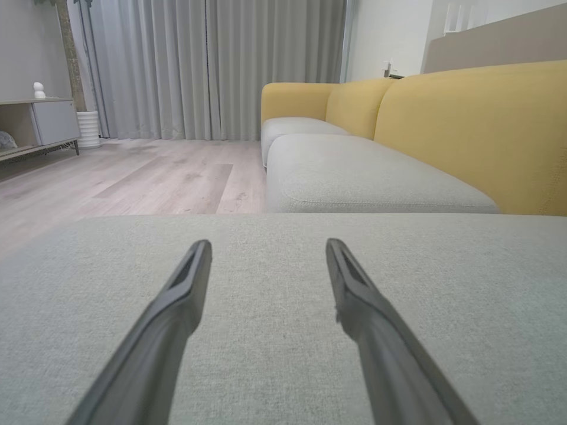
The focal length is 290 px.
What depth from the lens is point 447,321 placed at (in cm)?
24.6

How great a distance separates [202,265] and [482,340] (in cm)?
24.8

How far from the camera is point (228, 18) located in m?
3.223

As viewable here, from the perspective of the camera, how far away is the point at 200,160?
8.284ft

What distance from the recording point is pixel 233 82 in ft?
11.353

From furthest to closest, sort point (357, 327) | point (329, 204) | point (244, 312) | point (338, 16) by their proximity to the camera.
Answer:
point (338, 16)
point (329, 204)
point (244, 312)
point (357, 327)

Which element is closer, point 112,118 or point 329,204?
point 329,204

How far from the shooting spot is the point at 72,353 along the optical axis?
0.200m

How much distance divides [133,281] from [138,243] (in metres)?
0.091

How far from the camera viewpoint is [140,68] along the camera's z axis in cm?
331.9

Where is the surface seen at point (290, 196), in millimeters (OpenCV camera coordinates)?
(16, -38, 701)

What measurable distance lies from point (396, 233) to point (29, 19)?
11.482 feet

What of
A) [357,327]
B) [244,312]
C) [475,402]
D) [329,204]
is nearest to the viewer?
[357,327]

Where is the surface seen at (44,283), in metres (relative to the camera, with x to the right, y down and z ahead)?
(-0.251, 0.074, 0.279)

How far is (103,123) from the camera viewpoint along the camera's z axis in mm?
3486

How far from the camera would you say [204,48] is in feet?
10.863

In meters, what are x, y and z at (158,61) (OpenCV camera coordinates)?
(-1.459, -1.775, 3.315)

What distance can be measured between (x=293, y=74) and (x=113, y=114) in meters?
2.262

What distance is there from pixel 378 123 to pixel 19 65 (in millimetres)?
2898

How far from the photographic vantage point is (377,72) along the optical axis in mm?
2413

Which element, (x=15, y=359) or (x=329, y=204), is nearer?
(x=15, y=359)

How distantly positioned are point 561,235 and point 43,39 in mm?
3749

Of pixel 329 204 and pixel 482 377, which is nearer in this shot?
pixel 482 377
